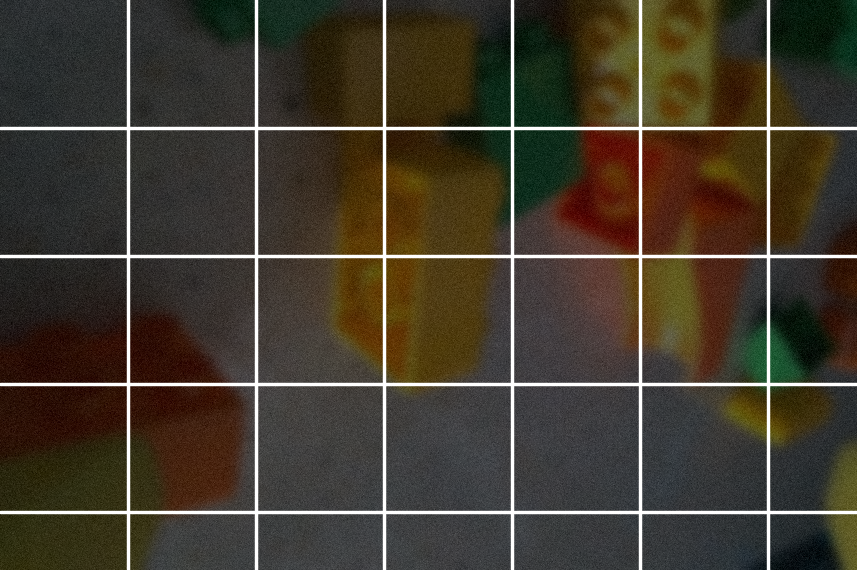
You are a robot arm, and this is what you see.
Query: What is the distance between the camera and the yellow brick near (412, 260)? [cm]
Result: 13.8cm, roughly.
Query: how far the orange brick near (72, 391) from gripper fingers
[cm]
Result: Around 6.7cm, I'd say.
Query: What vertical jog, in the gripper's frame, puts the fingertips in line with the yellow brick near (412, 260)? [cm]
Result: I'd say 0.3cm up.
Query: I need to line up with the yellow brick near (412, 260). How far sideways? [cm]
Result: 1.6cm to the left or so.
